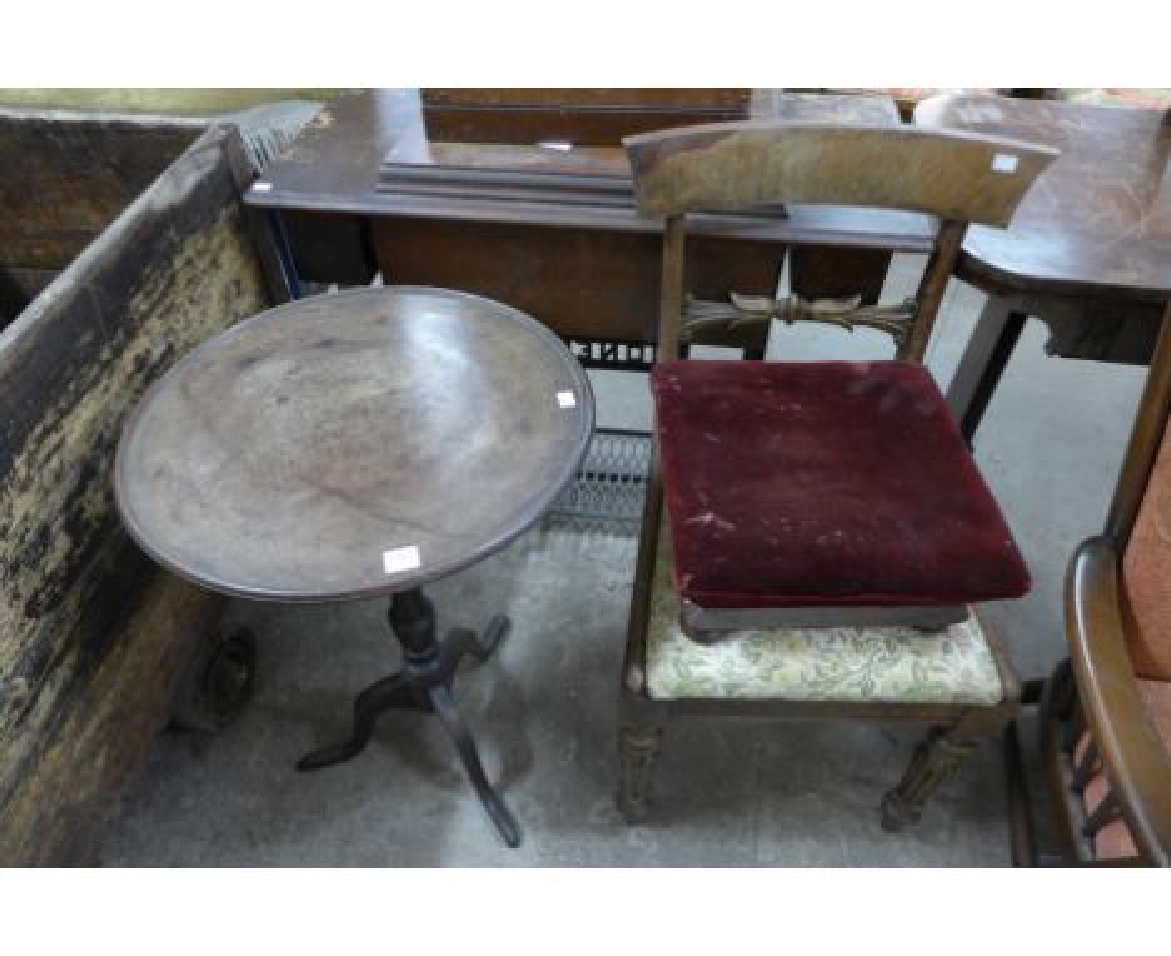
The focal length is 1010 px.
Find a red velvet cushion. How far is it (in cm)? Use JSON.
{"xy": [826, 491], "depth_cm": 106.3}
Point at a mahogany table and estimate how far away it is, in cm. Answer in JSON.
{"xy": [551, 221], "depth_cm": 127.1}
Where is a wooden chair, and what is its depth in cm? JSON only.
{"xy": [784, 394], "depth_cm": 119.0}
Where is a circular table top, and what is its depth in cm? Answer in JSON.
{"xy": [351, 446], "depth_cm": 104.6}
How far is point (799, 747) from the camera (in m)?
1.453
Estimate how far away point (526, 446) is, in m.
1.048
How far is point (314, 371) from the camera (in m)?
1.133
